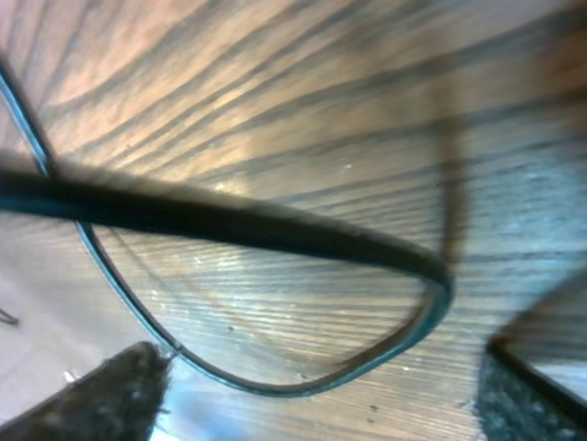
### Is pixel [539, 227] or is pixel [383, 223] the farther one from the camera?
pixel [383, 223]

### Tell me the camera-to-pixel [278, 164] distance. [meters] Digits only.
0.091

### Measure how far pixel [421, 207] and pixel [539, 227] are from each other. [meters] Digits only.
0.021

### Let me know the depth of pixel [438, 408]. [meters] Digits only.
0.126

